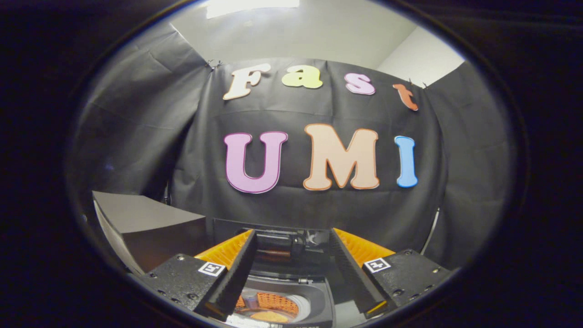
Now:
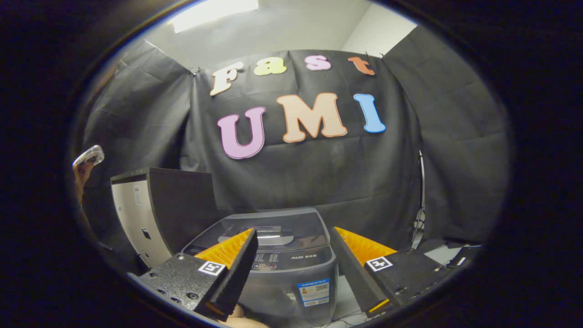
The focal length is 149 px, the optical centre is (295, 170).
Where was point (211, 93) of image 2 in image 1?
[225, 96]
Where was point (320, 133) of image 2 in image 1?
[349, 183]
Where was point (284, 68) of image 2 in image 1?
[319, 83]
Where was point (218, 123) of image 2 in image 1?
[226, 139]
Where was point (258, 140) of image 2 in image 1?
[271, 175]
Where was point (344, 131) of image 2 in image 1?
[376, 183]
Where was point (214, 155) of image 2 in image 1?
[215, 178]
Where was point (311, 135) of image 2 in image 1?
[338, 185]
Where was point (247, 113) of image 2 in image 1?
[263, 136]
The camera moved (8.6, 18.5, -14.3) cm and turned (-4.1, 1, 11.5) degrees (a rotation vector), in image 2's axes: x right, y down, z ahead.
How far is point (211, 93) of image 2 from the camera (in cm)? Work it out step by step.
Match in image 1: (225, 96)
Lens distortion: too large to triangulate
Depth ≈ 80.4 cm
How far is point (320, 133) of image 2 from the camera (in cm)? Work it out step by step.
Match in image 1: (349, 183)
Lens distortion: too large to triangulate
Depth ≈ 72.9 cm
